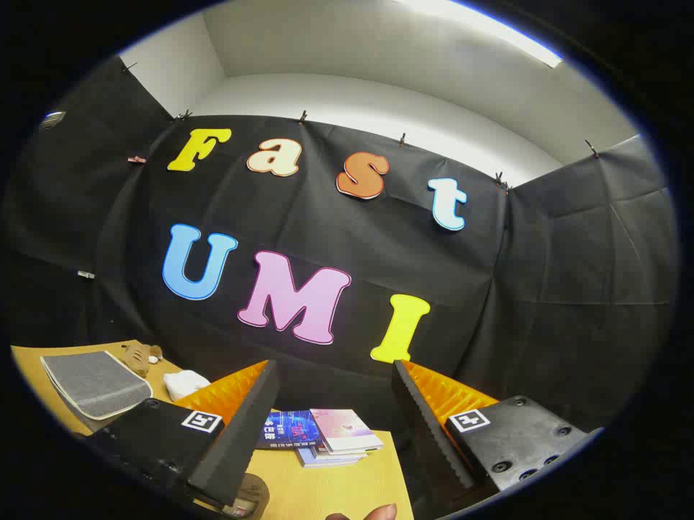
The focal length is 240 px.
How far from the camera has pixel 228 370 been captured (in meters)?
0.748

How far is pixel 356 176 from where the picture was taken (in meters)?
0.931

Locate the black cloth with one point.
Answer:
(558, 289)

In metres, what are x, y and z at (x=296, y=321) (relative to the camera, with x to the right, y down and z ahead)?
(-0.183, 0.251, 0.814)

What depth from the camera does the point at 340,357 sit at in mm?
796

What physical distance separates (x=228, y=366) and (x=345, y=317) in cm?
51.9

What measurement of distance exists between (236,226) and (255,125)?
65.5 cm

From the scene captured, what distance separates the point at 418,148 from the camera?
98.1 centimetres

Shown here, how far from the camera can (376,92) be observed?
3.756ft

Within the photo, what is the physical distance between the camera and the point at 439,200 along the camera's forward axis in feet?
3.029

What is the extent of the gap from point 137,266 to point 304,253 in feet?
2.746

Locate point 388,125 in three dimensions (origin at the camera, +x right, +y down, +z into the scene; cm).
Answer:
(22.6, -82.8, 106.3)

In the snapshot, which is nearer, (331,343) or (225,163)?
(331,343)

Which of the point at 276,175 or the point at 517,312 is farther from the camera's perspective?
the point at 276,175

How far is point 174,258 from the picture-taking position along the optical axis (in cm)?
81.1

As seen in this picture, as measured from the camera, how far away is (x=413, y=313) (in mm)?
843

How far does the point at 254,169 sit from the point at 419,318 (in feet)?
3.228

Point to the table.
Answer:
[334,491]

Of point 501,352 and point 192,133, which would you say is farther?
point 192,133
